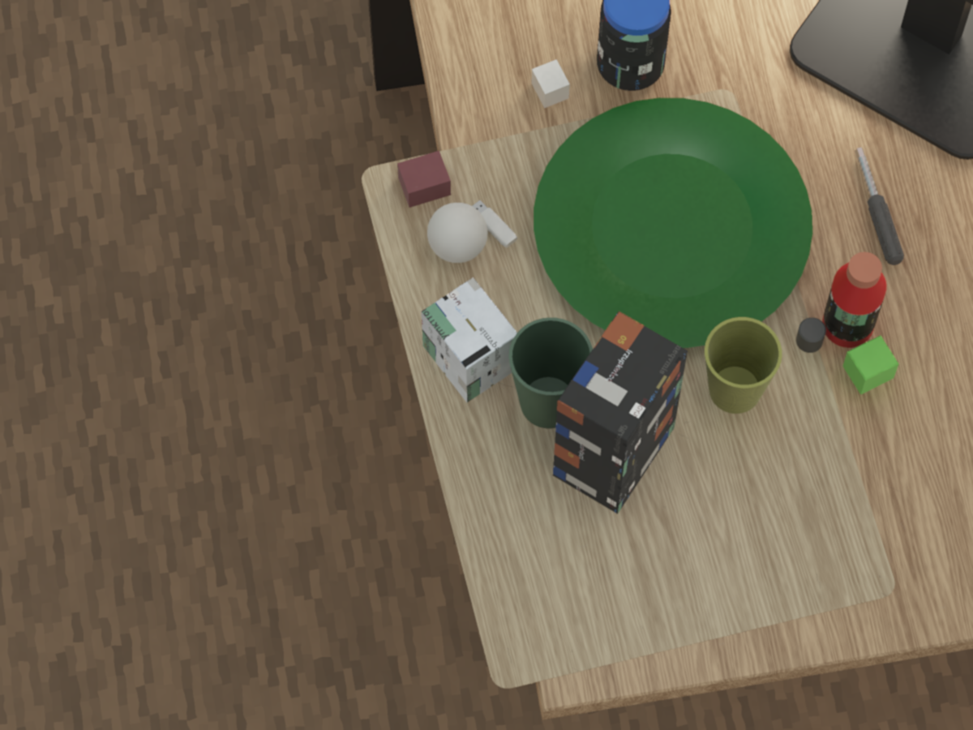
hey which is further back, point <482, 678> or the cup located at <740, 362>
a: point <482, 678> b: the cup located at <740, 362>
Answer:
a: point <482, 678>
Quick one: depth of the bottle located at <855, 301>?
a: 1.5 metres b: 2.4 metres
Answer:
b: 2.4 metres
Find the depth of the block located at <424, 178>.
a: 2.5 metres b: 1.3 metres c: 0.4 metres d: 0.7 metres
Answer:
a: 2.5 metres
